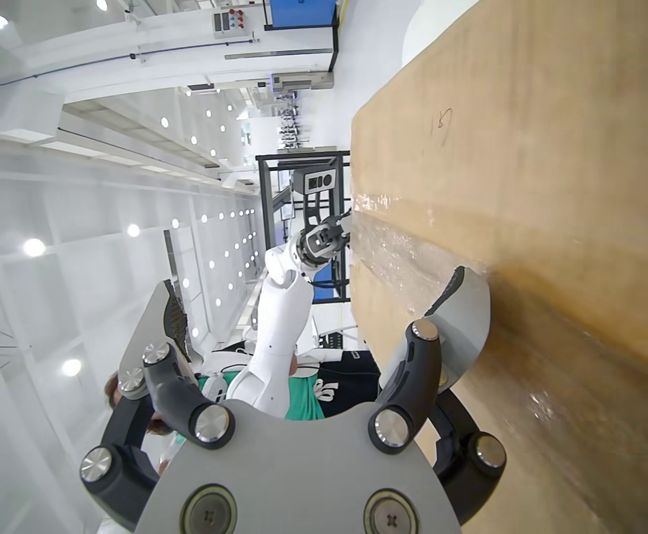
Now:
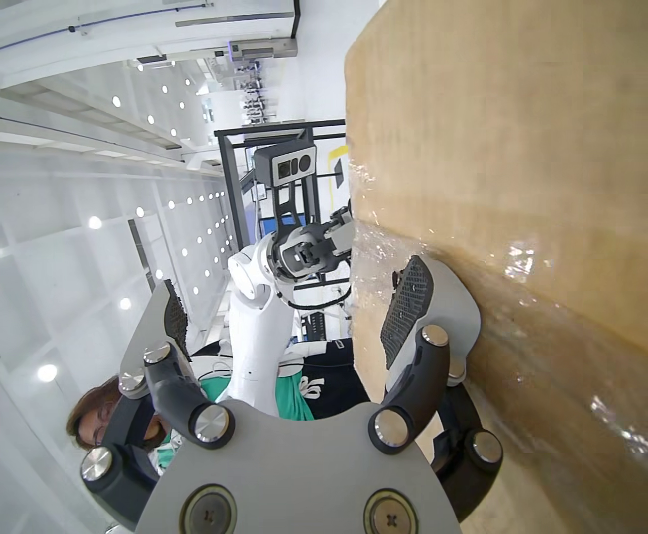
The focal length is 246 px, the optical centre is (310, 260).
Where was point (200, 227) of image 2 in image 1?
[228, 242]
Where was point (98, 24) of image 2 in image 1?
[156, 53]
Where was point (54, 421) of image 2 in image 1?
[70, 415]
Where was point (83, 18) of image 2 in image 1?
[143, 47]
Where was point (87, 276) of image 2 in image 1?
[121, 278]
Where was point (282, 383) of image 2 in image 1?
[298, 383]
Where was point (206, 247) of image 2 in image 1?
[232, 261]
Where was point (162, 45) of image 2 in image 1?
[211, 75]
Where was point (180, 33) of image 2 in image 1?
[228, 65]
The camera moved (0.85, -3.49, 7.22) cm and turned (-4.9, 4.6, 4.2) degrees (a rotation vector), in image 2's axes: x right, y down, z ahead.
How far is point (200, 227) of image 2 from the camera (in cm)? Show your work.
Same point in image 1: (228, 242)
Lens distortion: small
Without the rotation = (228, 242) rotated by (4.9, -4.6, -4.2) degrees = (203, 227)
Disparity in x = 203 − 200 = 3 px, too small to triangulate
Depth ≈ 573.9 cm
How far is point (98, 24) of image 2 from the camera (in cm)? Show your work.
Same point in image 1: (156, 53)
Lens distortion: too large to triangulate
Depth ≈ 249.9 cm
